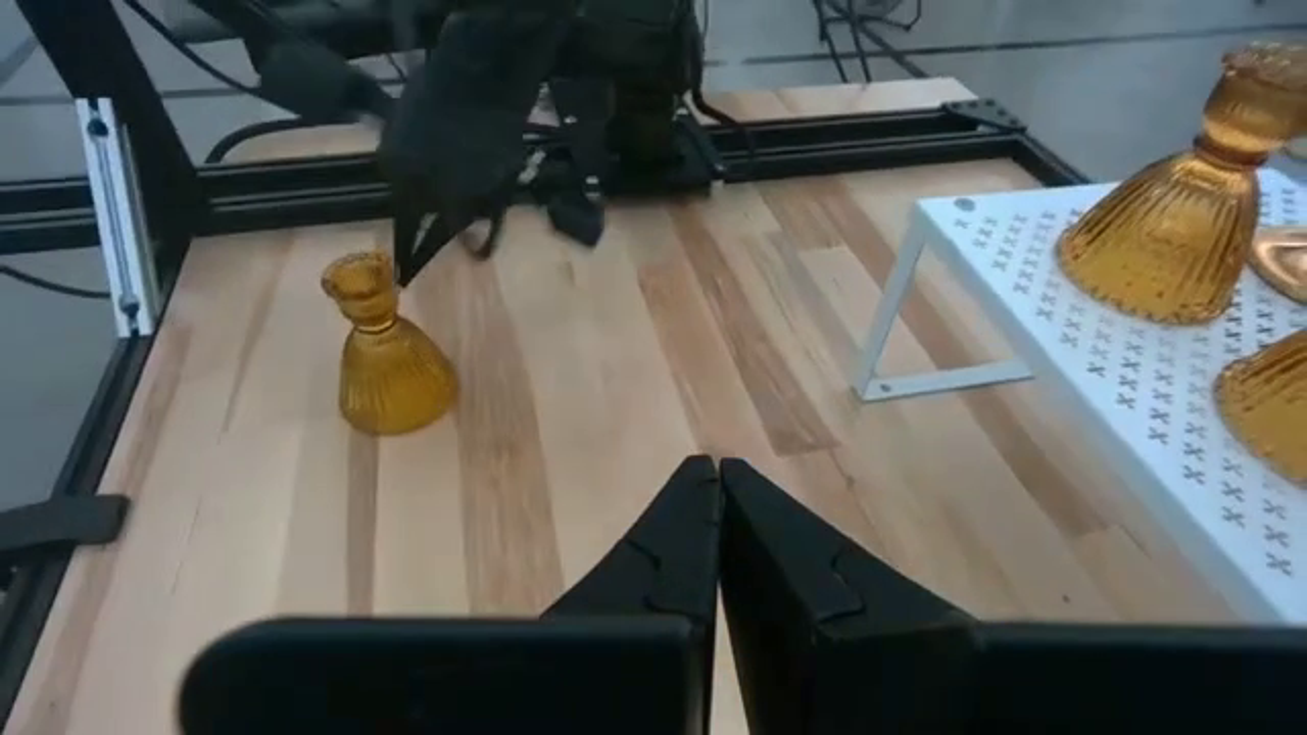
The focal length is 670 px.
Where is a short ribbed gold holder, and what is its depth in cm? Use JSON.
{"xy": [397, 370], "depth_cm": 36.8}
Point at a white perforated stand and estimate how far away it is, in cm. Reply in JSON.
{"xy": [1132, 368], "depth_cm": 24.8}
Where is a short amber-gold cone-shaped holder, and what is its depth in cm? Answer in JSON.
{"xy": [1154, 246], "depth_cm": 26.3}
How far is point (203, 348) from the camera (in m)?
0.417
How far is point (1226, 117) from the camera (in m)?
0.238
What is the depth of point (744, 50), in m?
2.918
